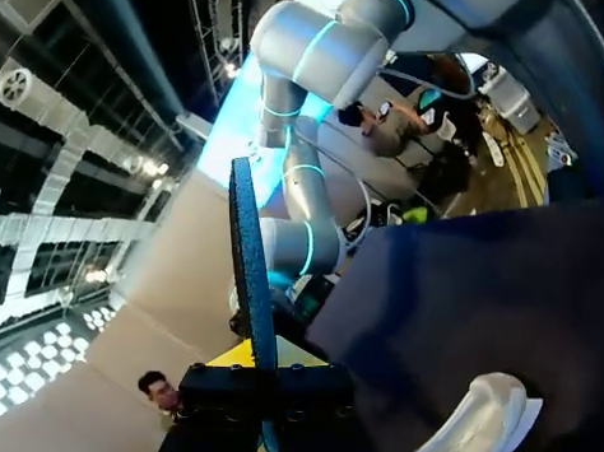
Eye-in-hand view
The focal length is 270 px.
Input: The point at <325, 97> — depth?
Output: 0.36 metres
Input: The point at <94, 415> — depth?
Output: 1.18 metres
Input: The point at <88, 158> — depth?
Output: 3.99 metres
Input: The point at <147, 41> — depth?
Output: 3.53 metres
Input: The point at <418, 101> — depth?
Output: 2.24 metres
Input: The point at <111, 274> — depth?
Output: 6.44 metres
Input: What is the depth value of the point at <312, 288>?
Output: 1.81 metres
